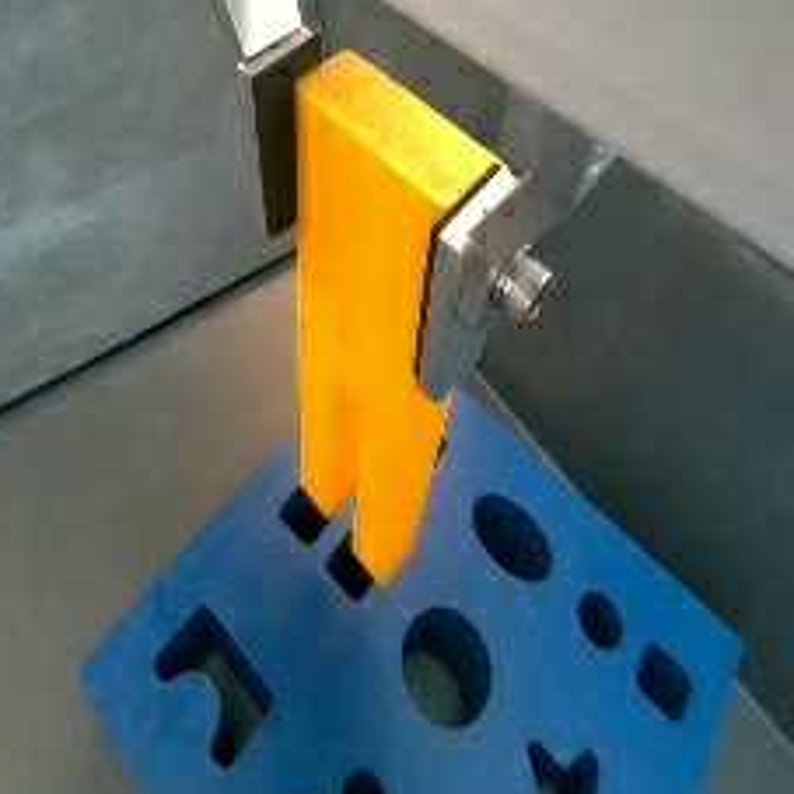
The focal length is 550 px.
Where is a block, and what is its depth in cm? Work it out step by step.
Position in the image: (529, 659)
Opposite edges: (134, 612), (704, 612)
Apparent span = 704 - 134 = 570 px
Physical span ≈ 28.5 cm
Distance = focal length × physical span / apparent span = 550 × 28.5 / 570 = 27.5 cm
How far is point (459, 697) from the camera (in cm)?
29.1
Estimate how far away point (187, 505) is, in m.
0.34
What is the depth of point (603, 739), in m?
0.24
